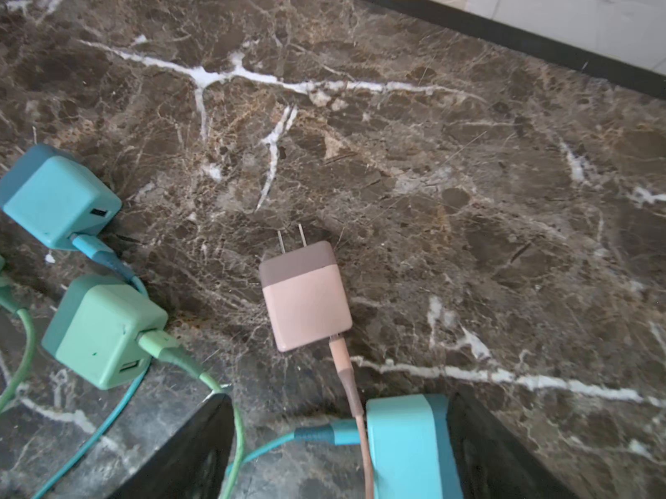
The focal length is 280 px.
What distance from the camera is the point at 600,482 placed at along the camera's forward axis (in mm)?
147

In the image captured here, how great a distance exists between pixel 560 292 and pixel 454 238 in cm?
6.7

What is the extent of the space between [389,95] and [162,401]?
9.01 inches

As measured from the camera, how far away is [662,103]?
0.574 feet

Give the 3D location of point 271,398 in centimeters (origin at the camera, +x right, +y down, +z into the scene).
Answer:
(-3.5, 8.1, 16.5)

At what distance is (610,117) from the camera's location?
0.576 feet

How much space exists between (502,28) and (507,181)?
4.53 inches

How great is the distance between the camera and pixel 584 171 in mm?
171

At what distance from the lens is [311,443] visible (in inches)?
6.30

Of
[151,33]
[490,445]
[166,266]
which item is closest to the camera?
[490,445]

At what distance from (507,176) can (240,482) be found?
0.232 m

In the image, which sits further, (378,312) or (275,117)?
(275,117)

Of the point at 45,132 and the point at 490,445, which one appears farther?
the point at 45,132

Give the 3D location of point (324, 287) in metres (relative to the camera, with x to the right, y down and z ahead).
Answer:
(-0.004, 0.019, 0.146)

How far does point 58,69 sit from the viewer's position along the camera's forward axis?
20.7cm

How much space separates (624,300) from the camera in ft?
0.521

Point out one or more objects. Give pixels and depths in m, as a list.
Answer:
- pink plug (307, 302): 0.146 m
- light-blue charger plug (409, 445): 0.132 m

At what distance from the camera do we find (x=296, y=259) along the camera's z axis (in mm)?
150
